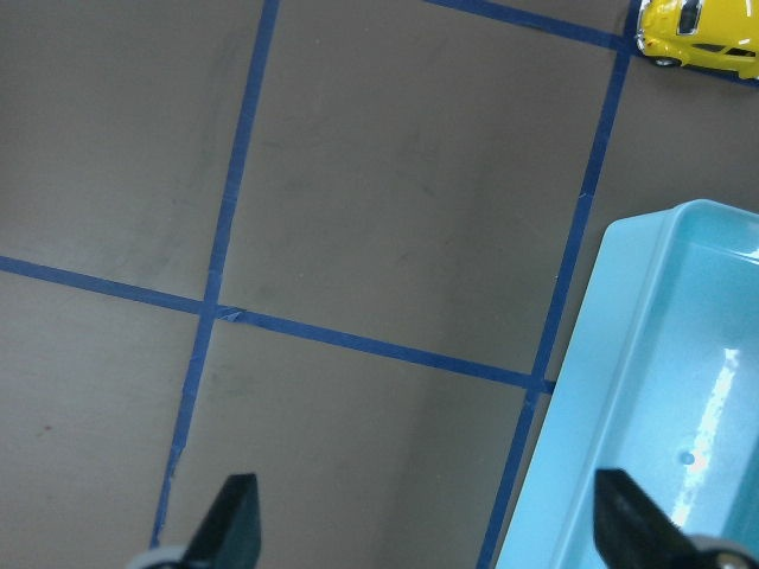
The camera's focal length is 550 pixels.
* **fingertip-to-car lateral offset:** Right 8 inches.
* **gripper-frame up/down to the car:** Up 8 inches.
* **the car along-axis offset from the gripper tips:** 8 inches.
